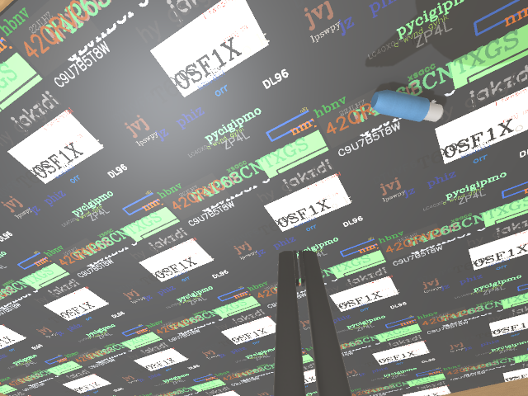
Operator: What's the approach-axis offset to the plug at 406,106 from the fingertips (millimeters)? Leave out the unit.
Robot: 121
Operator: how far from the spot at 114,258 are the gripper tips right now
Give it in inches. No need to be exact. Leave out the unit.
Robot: 11
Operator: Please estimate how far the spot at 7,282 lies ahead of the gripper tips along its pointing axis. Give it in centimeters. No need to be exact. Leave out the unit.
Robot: 14
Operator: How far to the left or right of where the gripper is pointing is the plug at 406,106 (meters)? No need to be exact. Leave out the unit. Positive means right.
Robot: 0.09
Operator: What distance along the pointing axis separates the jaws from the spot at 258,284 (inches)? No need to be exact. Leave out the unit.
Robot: 6
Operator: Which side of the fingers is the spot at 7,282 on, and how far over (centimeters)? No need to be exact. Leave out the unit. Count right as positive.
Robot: -32
